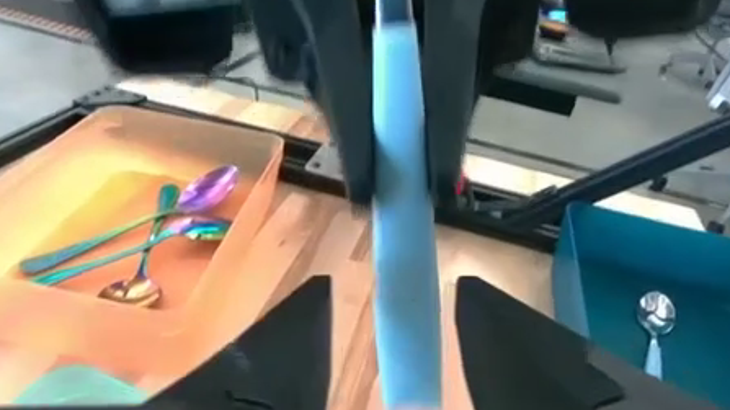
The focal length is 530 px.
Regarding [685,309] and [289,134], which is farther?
[289,134]

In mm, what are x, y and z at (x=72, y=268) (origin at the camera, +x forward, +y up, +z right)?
(406, -50, -230)

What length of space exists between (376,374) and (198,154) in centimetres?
30.8

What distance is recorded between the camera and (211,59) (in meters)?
0.16

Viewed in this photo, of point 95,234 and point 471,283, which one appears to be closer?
point 471,283

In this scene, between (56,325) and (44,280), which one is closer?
(56,325)

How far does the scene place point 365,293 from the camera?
1.447 feet

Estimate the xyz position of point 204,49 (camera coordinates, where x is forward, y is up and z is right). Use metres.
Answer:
(0.158, 0.047, -0.048)

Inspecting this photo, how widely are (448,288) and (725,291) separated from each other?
259mm

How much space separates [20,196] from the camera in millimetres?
406

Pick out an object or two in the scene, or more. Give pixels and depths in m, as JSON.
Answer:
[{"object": "teal-handled spoon", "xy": [400, 236], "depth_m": 0.103}, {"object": "orange tray", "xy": [2, 240], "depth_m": 0.392}]

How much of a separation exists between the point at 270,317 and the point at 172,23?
0.10 m

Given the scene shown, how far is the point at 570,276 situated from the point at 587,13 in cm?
29.5

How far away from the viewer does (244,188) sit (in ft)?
1.74

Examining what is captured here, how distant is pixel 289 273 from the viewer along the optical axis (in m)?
0.45

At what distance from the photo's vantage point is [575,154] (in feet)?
8.77

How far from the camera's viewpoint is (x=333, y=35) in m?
0.11

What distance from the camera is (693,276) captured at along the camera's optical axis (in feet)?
1.62
